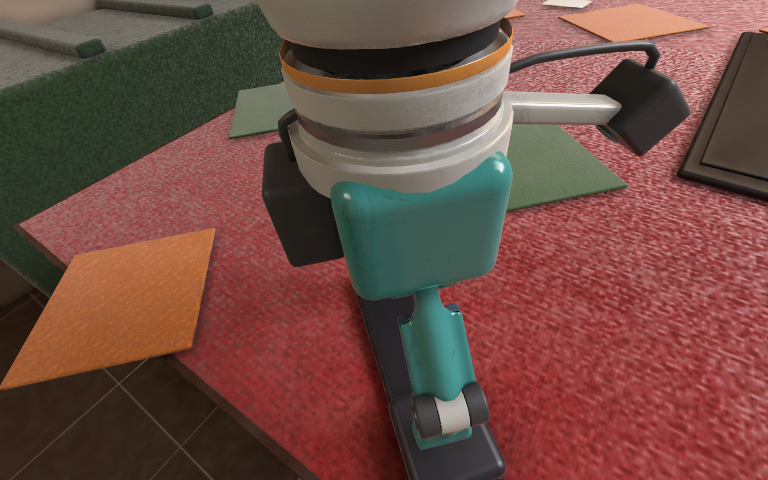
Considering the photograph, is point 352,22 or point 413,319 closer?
point 352,22

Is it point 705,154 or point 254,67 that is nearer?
point 705,154

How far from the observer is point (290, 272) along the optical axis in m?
0.30

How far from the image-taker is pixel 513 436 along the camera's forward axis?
19.9 cm

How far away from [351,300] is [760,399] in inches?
9.78

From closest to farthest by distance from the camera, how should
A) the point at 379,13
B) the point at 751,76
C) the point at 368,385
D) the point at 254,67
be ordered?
the point at 379,13 → the point at 368,385 → the point at 751,76 → the point at 254,67

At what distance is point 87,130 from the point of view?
2.721ft

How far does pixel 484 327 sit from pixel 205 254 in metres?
0.24

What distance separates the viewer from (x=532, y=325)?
0.24 metres

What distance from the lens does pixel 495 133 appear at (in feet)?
0.32

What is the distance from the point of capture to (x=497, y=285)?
27.1 centimetres

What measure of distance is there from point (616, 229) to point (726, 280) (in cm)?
7.6

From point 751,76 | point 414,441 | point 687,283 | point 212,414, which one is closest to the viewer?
point 414,441

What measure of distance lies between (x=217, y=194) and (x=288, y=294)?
172 millimetres

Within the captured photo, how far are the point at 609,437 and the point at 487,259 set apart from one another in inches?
6.03

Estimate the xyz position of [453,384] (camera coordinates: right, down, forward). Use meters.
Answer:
(0.025, 0.052, 0.130)

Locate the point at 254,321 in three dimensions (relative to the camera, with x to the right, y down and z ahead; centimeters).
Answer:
(-9.6, 6.0, 26.7)

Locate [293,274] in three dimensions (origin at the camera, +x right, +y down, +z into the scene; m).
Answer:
(-0.074, 0.028, 0.296)

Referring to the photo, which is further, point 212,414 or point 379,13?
point 212,414

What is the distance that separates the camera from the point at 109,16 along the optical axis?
1099 millimetres

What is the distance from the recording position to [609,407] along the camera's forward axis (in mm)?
205

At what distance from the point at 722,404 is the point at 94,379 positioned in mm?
1359

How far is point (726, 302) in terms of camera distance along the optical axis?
24.4 cm
